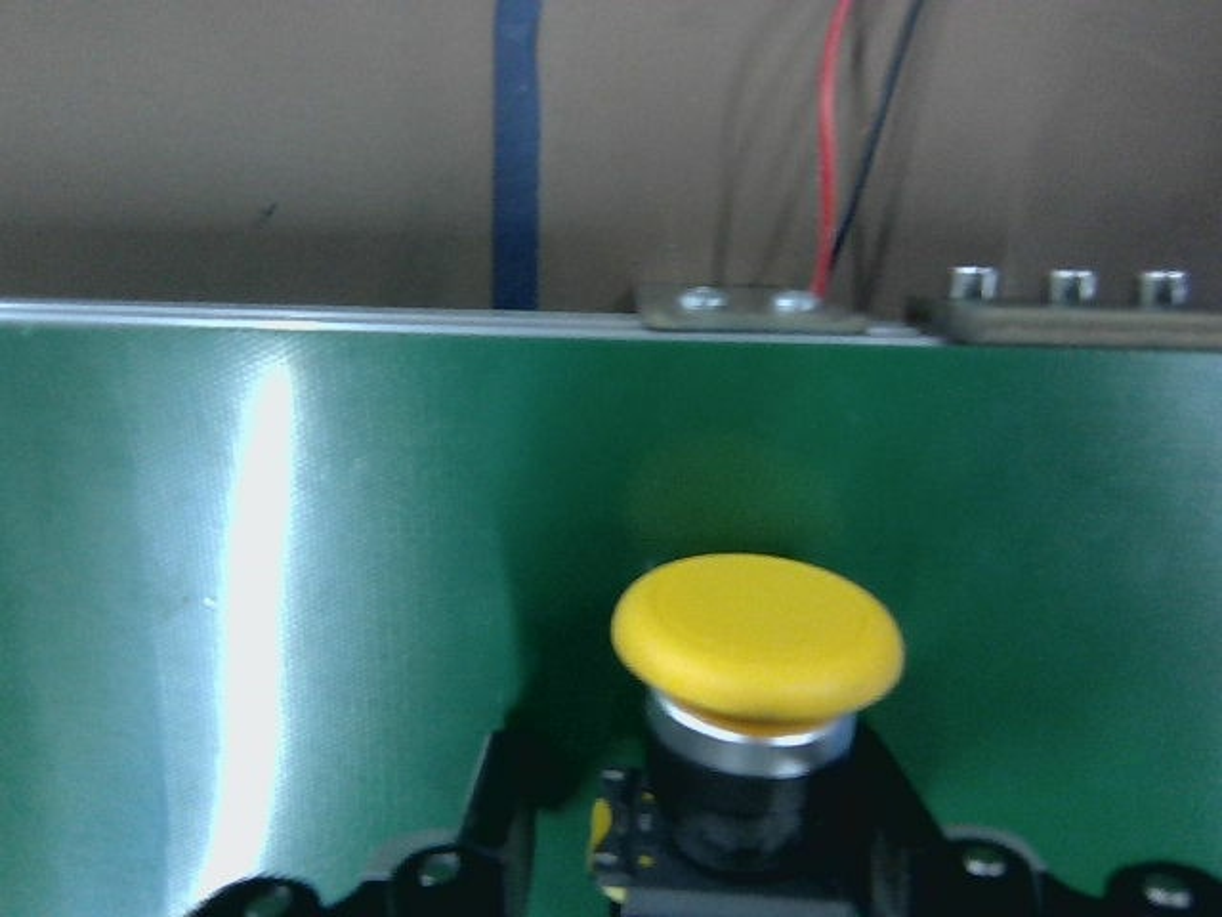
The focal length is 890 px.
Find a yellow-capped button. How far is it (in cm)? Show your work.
Pixel: (766, 644)
Edge pixels: (613, 643), (902, 643)
Apparent size = 902 − 613 = 289 px
Real size ≈ 3.9 cm
Depth = focal length × real size ÷ apparent size = 890 × 3.9 ÷ 289 = 12.0 cm
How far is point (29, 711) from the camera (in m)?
0.154
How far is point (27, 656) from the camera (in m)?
0.151
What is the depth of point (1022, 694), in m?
0.147
